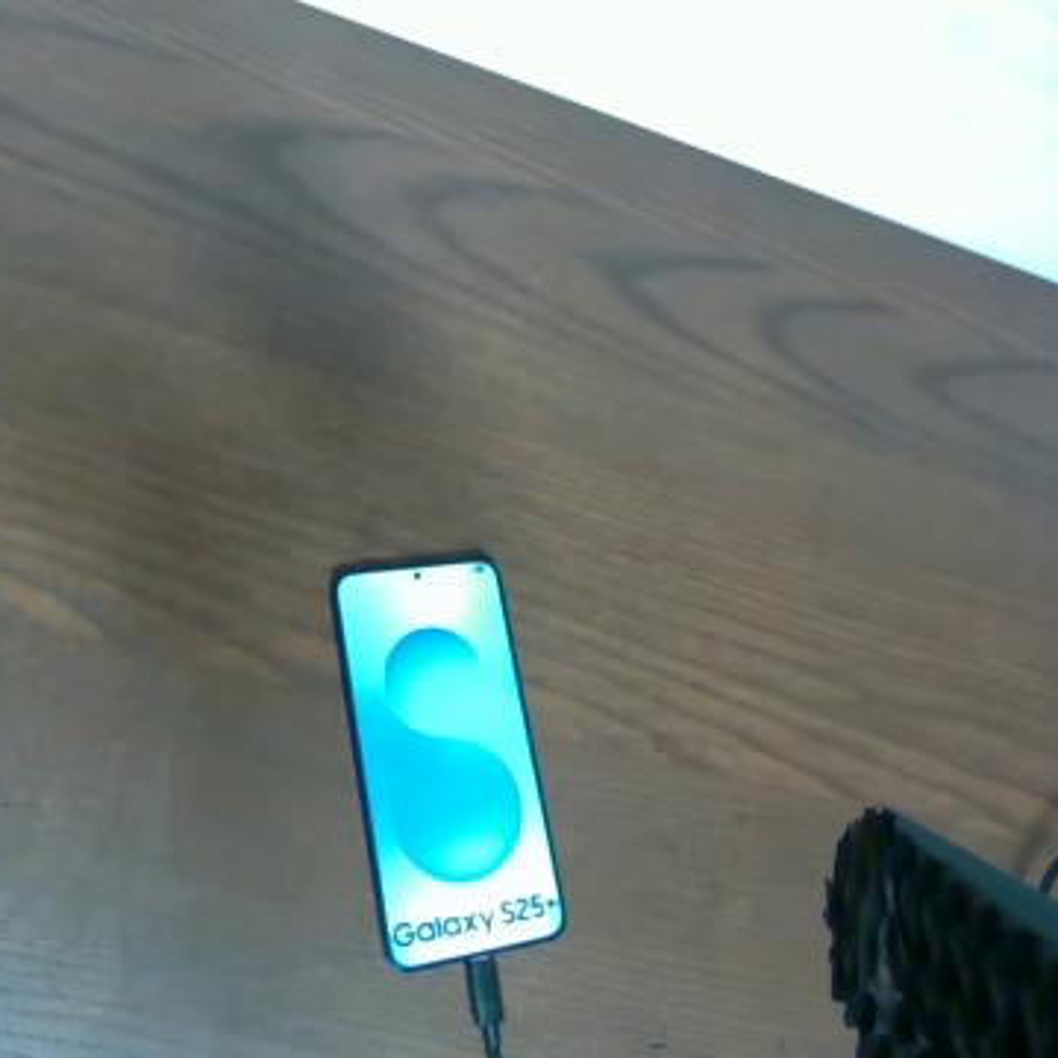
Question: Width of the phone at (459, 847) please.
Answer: About 7.5 centimeters.

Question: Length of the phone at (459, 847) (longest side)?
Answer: About 15.8 centimeters.

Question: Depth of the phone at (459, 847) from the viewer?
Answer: About 37.9 centimeters.

